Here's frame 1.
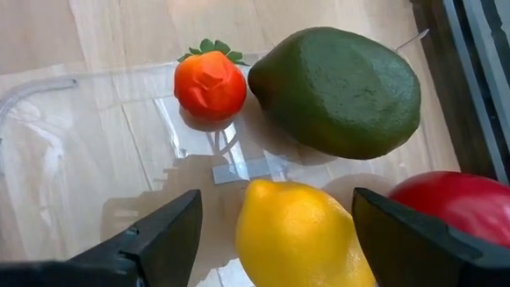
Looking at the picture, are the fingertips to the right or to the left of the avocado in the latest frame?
left

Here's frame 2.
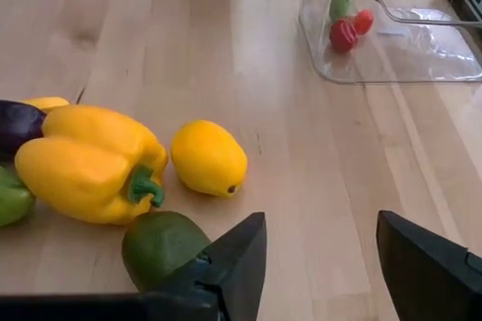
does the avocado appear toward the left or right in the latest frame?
left

